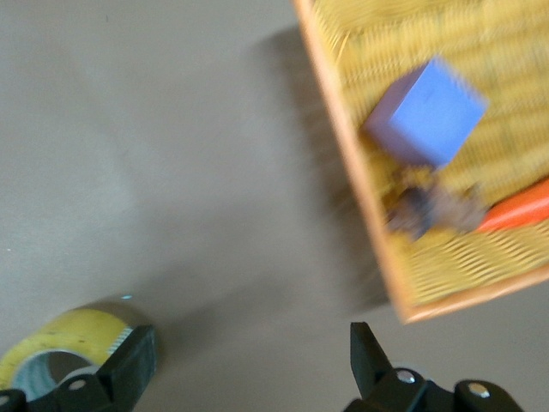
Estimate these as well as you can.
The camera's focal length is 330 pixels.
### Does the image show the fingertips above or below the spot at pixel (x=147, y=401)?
Above

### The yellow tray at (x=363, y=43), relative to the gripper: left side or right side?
Right

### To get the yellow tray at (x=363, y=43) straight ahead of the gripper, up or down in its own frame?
Up

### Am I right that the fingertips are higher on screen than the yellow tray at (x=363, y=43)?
No

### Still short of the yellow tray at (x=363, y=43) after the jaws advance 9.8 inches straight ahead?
No

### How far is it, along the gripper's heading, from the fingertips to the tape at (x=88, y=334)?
10.9 centimeters

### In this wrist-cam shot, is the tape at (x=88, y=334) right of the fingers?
No

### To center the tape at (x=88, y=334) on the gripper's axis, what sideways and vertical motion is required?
Left 14.7 centimeters, then down 6.0 centimeters

